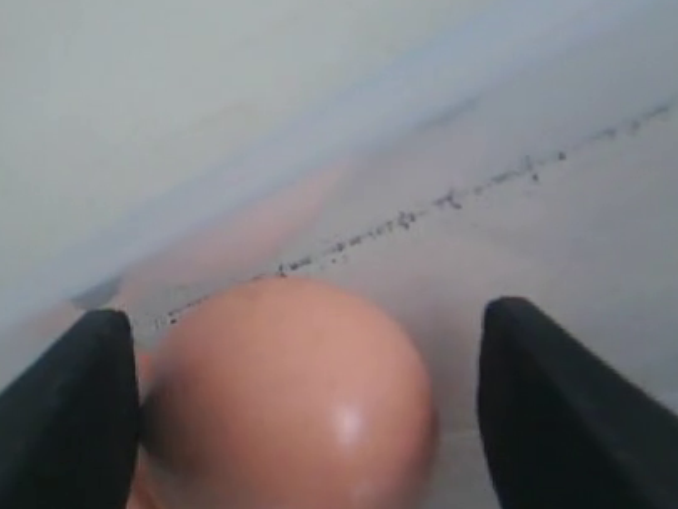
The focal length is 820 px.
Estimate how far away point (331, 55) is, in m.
0.162
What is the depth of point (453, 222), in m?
0.145
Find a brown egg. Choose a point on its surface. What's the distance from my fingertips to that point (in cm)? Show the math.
Where the fingertips would meet: pixel (306, 365), depth: about 12.0 cm
Brown egg: pixel (289, 434), depth: about 10.6 cm
Ahead = object depth - fingertip depth = 10.6 - 12.0 = -1.4 cm
Right of the fingertips: about -0.2 cm
Down from the fingertips: about 0.5 cm
Total distance = sqrt(ahead^2 + right^2 + down^2) = sqrt((-1.4)^2 + (-0.2)^2 + 0.5^2) = 1.5 cm
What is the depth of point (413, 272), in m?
0.151
